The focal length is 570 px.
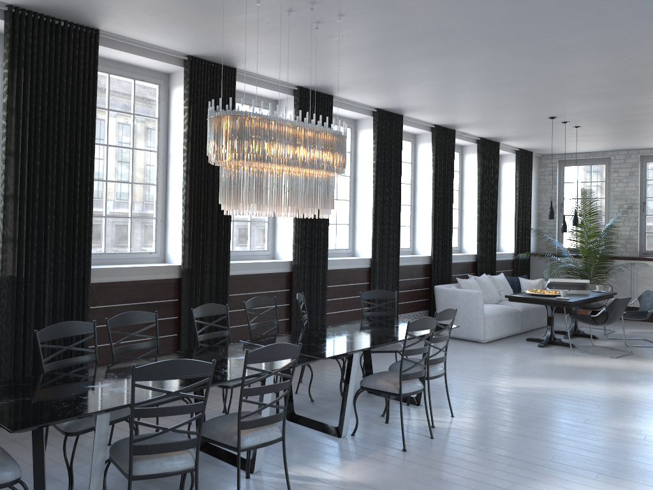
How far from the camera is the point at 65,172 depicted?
4.77 metres

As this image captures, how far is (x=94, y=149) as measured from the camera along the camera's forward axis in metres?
4.93

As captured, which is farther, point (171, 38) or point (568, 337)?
point (568, 337)

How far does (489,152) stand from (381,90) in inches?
165

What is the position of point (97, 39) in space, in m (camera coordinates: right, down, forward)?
(-2.00, -1.60, 4.93)

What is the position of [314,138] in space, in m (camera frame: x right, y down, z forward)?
(-0.09, -0.62, 4.19)

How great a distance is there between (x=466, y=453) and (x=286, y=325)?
3.09m

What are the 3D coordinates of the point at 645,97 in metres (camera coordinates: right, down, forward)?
(3.96, -1.54, 7.01)

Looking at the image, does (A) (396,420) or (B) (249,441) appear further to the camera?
(A) (396,420)

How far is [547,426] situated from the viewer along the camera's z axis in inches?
185

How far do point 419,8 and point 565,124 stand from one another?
5.18 meters

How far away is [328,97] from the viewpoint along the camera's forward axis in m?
7.13

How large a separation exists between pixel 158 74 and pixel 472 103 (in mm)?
4010

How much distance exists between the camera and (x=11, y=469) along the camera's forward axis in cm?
269

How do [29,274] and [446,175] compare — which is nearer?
[29,274]

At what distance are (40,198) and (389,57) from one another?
342cm

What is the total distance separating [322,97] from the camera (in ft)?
23.1

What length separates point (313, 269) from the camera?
700cm

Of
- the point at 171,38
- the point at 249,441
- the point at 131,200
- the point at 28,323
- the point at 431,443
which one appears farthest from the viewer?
the point at 131,200

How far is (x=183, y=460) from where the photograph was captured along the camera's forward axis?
2.84 metres

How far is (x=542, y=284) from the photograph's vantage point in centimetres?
996

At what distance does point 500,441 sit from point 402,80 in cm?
393

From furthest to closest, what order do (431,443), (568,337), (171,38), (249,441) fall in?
(568,337), (171,38), (431,443), (249,441)
